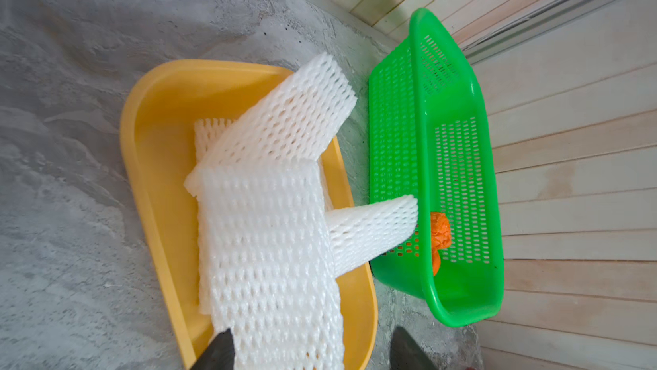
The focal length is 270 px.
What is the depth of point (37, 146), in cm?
15.7
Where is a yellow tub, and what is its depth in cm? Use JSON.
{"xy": [151, 158], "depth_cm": 18.9}
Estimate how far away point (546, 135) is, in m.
0.54
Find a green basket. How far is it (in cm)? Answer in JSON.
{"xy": [457, 175], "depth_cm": 47.8}
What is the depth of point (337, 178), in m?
0.24
